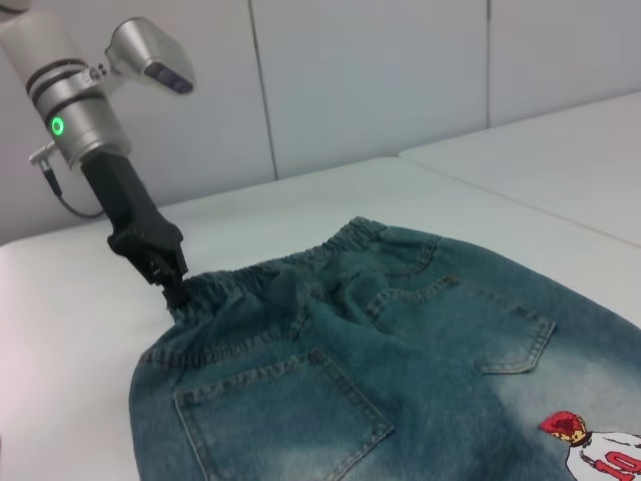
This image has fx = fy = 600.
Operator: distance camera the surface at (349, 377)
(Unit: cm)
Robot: The depth is 47.0 centimetres.
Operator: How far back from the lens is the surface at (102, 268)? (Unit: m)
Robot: 0.717 metres or so.
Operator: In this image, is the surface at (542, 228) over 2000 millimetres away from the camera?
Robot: No
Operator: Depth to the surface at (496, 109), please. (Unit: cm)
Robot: The surface at (496, 109) sits about 106.5 centimetres away.
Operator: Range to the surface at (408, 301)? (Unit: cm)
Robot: Roughly 55.0 centimetres.
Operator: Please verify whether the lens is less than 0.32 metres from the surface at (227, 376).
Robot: No
